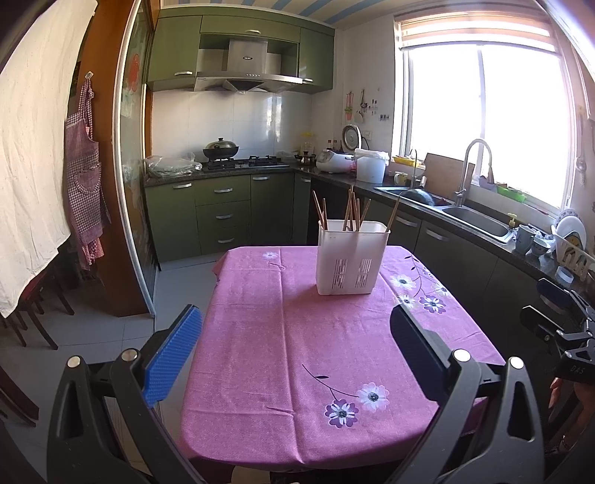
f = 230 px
Estimate the distance that separates the pink flowered cloth seen at (282,335) and the white slotted plastic utensil holder seen at (350,260). Answer in m.
Answer:
0.199 metres.
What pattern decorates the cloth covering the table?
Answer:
White and purple flowers
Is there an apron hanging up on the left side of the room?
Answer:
Yes, there is.
Which is nearer to us in this shot, the pink flowered cloth seen at (282,335) or point (309,396)?
Answer:
Point (309,396).
Between the white slotted plastic utensil holder seen at (350,260) and point (202,270), which is nearer the lens?
Answer:
The white slotted plastic utensil holder seen at (350,260).
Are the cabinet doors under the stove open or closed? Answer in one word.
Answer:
Closed
